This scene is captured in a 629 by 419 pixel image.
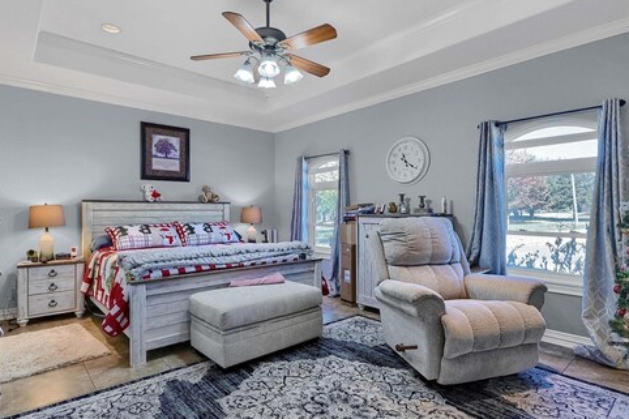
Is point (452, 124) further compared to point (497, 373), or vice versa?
point (452, 124)

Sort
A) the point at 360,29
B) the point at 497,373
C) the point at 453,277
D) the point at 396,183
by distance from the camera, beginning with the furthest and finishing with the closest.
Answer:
1. the point at 396,183
2. the point at 360,29
3. the point at 453,277
4. the point at 497,373

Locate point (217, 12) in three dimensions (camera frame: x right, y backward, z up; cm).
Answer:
(-89, -329, 178)

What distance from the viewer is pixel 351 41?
3.95 meters

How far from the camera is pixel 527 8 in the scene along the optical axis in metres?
3.00

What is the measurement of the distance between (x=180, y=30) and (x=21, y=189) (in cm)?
257

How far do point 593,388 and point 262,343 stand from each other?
2.29m

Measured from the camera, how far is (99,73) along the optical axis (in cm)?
405

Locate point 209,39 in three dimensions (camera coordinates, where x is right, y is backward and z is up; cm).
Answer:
(-110, -379, 177)

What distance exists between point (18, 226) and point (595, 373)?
18.5 feet

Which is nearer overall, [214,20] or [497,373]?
[497,373]

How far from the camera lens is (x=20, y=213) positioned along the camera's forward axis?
4.01 m

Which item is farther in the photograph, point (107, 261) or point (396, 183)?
point (396, 183)

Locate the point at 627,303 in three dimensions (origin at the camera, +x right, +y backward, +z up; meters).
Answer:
(2.16, -2.65, -0.65)

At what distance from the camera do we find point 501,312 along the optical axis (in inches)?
97.5

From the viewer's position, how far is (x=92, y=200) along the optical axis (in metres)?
4.45

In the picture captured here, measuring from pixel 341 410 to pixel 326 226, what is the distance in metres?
3.69

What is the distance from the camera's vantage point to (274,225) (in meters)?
6.48

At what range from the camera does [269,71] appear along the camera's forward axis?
10.3 ft

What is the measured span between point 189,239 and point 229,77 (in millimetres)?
2214

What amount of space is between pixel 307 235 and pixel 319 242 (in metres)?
0.22

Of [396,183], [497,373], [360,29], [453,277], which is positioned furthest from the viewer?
[396,183]

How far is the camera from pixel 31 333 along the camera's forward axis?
135 inches
